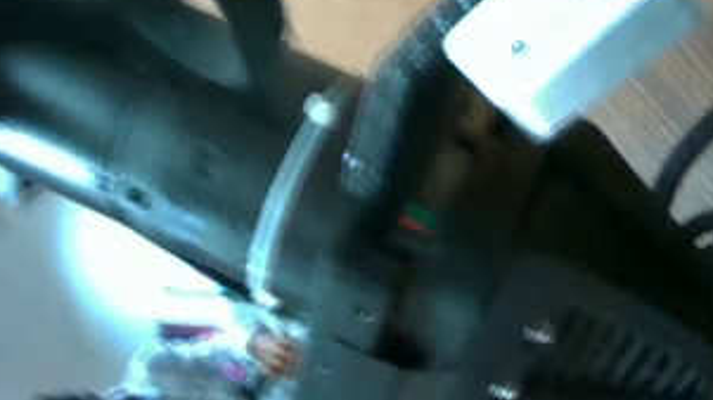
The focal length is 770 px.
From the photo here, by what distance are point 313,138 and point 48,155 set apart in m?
0.062

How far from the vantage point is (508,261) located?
142 mm

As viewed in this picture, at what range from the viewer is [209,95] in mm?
170

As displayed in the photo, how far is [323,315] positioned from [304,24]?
2.467ft

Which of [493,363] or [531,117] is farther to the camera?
[493,363]

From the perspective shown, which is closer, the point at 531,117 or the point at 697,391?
the point at 531,117

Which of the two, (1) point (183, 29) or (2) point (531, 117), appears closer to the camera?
(2) point (531, 117)

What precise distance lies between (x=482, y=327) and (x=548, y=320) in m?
0.015

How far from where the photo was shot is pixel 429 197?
14.6 cm

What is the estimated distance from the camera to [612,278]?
5.99 inches

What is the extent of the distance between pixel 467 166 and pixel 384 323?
3.5cm

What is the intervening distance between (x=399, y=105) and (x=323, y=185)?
0.026 m

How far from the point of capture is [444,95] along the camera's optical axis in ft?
0.484

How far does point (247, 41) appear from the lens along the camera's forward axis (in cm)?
16.9

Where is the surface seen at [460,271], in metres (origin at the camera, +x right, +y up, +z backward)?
(0.020, -0.013, -0.141)

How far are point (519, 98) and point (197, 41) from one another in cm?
7.7

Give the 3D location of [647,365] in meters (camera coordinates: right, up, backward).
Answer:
(0.064, -0.036, -0.162)

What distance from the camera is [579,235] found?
0.514 feet

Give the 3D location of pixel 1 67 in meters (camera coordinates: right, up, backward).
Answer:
(-0.077, 0.029, -0.175)

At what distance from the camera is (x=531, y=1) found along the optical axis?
0.119 meters

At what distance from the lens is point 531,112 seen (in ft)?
0.423
